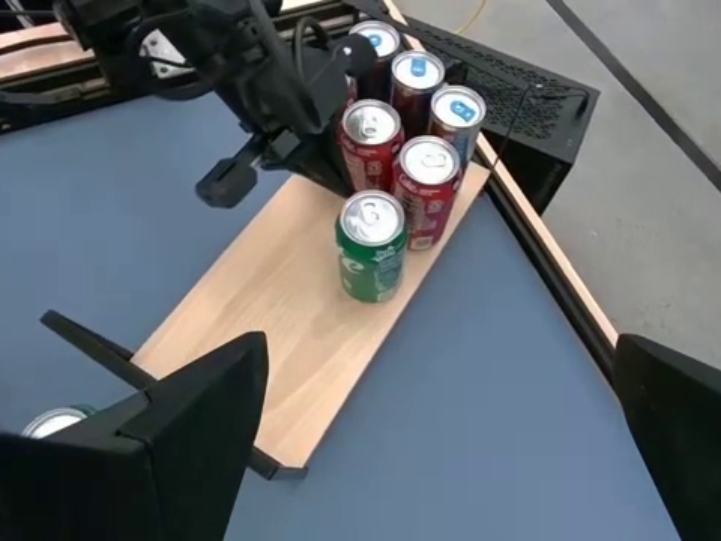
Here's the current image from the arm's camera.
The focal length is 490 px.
Of the surface at (27, 140) and the surface at (120, 383), is the latter farther from the camera? no
In this picture, how far from the camera is the surface at (636, 190), in mm? No need to be exact. 1636 mm
So is the surface at (280, 248) further from the camera than 700 mm, would you say? no
Compare the surface at (702, 268) with the surface at (123, 84): which one is closer to the camera? the surface at (123, 84)
Kindly provide the distance between the surface at (280, 248) and the surface at (27, 140). (Unit: mm) No need to be exact. 371 mm
